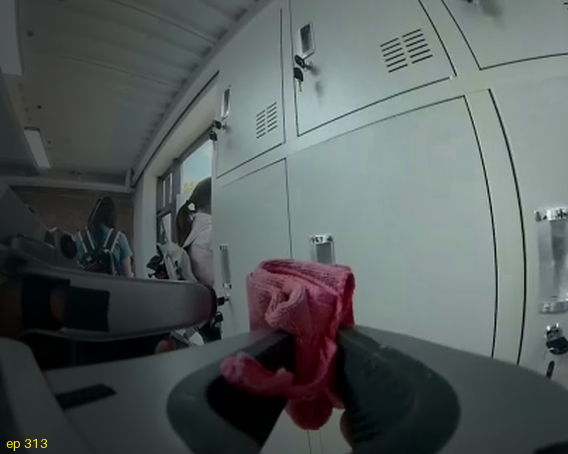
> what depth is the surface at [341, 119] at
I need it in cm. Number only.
29.4
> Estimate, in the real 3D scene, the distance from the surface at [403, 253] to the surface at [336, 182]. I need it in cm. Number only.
13.9
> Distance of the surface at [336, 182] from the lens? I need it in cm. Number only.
30.1
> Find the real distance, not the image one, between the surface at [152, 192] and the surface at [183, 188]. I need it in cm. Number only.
116.2
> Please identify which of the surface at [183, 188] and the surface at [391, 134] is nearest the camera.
surface at [391, 134]
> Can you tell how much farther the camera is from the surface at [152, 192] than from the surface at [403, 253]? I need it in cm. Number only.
317.9
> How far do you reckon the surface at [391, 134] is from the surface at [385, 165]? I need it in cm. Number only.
4.3
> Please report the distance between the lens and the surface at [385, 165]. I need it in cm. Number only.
24.7
